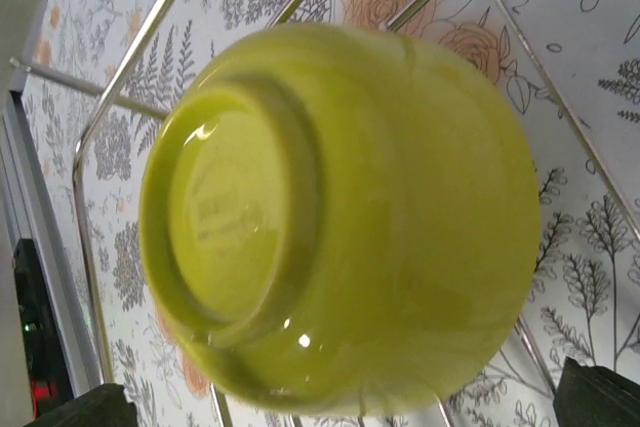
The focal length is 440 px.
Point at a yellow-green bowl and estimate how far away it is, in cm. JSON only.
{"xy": [338, 233], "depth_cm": 7.9}
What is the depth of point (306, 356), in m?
0.085
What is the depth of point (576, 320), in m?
0.121
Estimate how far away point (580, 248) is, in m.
0.120
